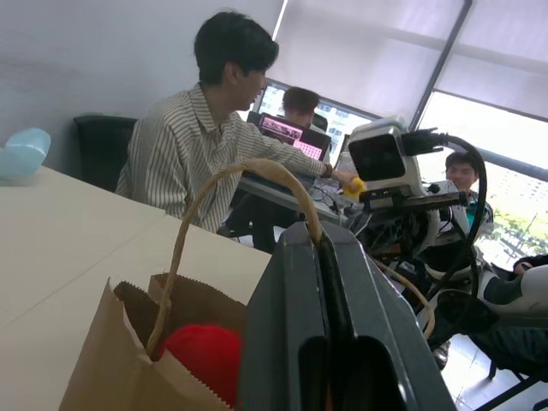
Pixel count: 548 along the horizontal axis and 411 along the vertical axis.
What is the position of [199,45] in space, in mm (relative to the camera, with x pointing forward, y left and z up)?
(854, 183, 419)

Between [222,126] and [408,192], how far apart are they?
2.478 feet

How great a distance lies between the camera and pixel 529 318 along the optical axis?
359mm

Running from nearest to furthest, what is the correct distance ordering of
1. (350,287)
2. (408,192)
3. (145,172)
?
1. (350,287)
2. (408,192)
3. (145,172)

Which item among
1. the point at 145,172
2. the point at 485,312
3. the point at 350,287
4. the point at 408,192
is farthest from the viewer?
the point at 145,172

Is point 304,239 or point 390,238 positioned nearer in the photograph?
point 304,239

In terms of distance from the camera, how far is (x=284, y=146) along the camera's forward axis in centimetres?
112.8

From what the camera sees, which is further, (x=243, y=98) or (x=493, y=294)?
(x=243, y=98)

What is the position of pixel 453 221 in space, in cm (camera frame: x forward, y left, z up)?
(29.6, -16.2, -1.1)

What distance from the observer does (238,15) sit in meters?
0.843

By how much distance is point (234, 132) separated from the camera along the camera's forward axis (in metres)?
0.996

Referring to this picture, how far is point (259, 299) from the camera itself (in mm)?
72

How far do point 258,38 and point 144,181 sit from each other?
469 millimetres

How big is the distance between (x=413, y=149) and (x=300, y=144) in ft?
2.979

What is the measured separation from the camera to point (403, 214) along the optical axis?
0.870ft

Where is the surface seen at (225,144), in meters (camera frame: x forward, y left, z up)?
(0.962, 0.129, 0.185)

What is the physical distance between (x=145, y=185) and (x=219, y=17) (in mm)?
465

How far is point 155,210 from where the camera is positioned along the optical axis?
745 millimetres

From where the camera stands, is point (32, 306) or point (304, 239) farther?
point (32, 306)

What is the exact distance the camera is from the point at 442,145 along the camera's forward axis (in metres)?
0.255

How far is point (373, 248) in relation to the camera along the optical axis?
0.286m

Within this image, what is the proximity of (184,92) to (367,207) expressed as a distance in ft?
2.556
